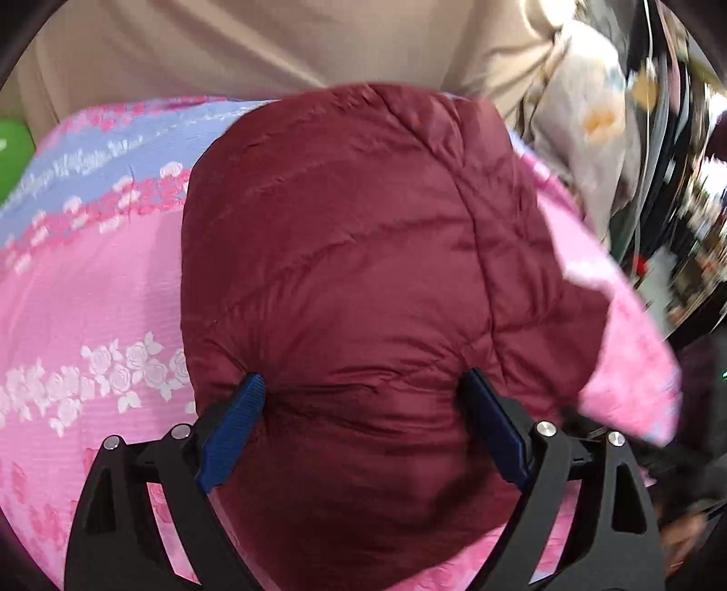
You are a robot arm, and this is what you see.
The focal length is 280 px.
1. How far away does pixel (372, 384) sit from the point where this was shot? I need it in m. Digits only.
0.096
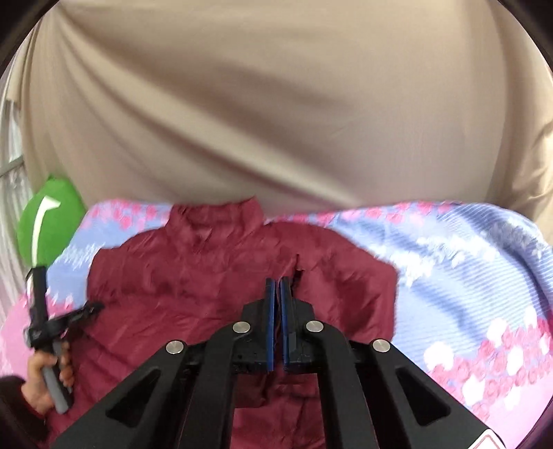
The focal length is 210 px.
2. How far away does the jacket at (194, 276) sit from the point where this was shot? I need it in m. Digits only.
0.268
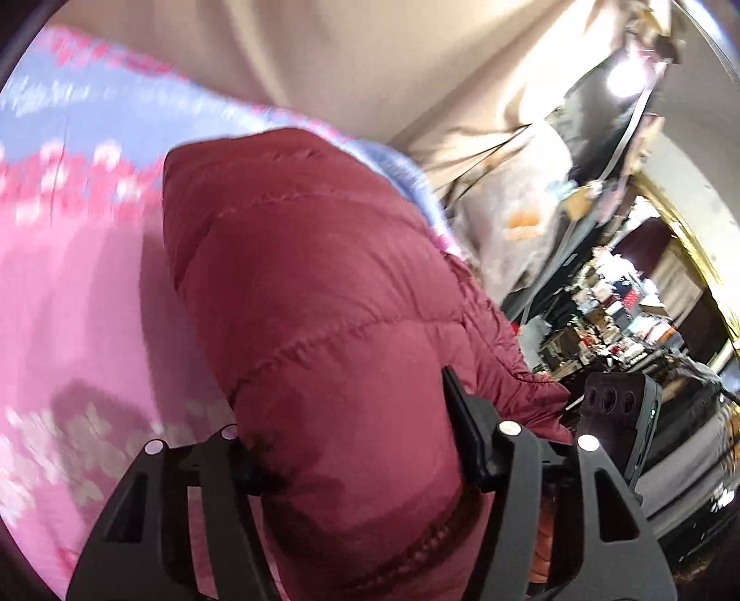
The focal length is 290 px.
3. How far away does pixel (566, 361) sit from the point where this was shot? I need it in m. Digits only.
3.494
